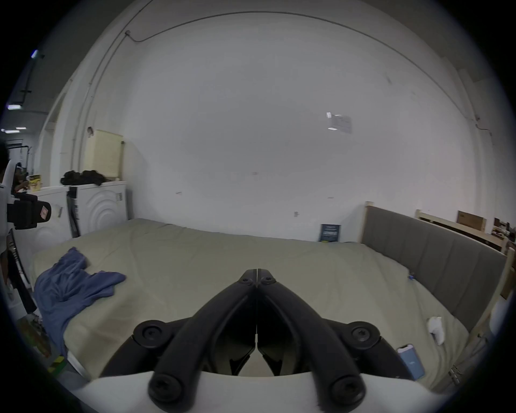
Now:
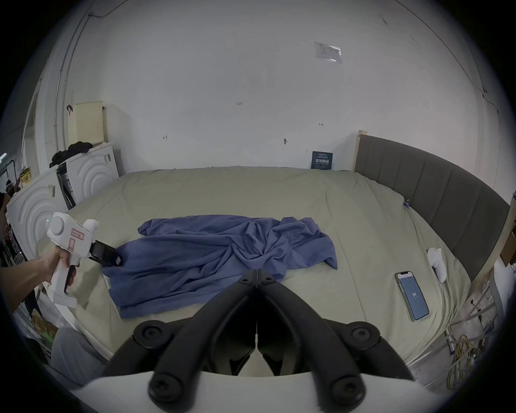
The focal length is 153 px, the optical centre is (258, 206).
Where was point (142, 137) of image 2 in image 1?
[157, 187]
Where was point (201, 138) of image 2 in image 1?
[215, 202]
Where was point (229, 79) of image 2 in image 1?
[248, 147]
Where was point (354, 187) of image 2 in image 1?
[361, 263]
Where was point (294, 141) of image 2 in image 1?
[303, 214]
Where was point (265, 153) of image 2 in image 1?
[276, 225]
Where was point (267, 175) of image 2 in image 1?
[279, 251]
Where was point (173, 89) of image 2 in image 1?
[193, 146]
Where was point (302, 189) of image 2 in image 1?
[313, 270]
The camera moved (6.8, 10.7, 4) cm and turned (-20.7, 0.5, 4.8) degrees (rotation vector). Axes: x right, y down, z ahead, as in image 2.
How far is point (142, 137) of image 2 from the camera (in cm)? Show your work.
Same point in image 1: (157, 187)
Lens distortion: too large to triangulate
Estimated depth ≈ 102.4 cm
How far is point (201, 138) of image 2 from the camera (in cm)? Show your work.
Same point in image 1: (215, 202)
Lens distortion: too large to triangulate
Estimated depth ≈ 105.5 cm
